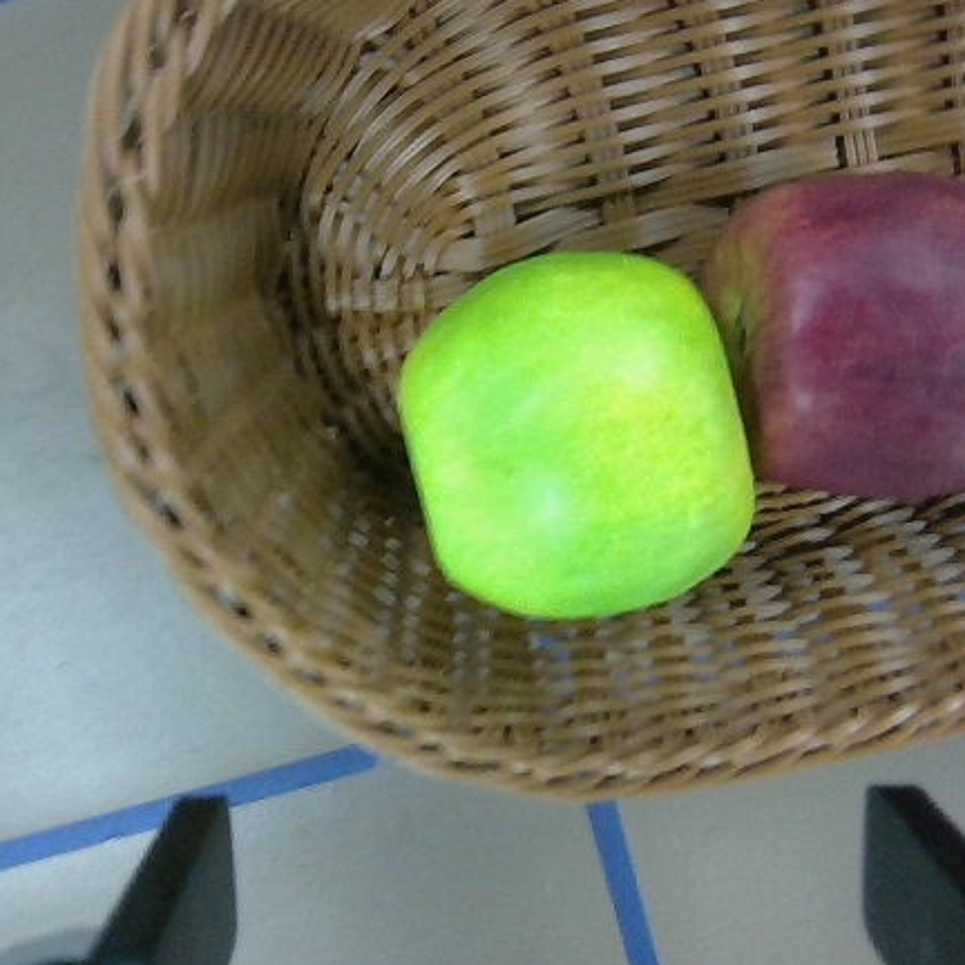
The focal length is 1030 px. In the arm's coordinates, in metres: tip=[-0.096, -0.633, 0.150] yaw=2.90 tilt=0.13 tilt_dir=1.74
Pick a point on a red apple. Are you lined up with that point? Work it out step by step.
Red apple: pixel (896, 340)
Where the gripper would land: (500, 624)
Gap right in the picture: about 0.081 m
Gap up in the picture: about 0.065 m
Picture right, in the arm's axes = (cos(yaw), sin(yaw)) = (cos(2.90), sin(2.90)) = (-0.971, 0.239)
Picture up, in the arm's axes = (-sin(yaw), cos(yaw)) = (-0.239, -0.971)
Move = gap right * picture right + gap up * picture up = 0.081 * (-0.971, 0.239) + 0.065 * (-0.239, -0.971) = (-0.094, -0.044) m
Goal = tip + move = (-0.096, -0.633) + (-0.094, -0.044) = (-0.190, -0.677) m
Length of the move = sqrt((-0.094)^2 + (-0.044)^2) = 0.104 m
Lined up (within 0.02 m)? 0.104 >= 0.02, so no
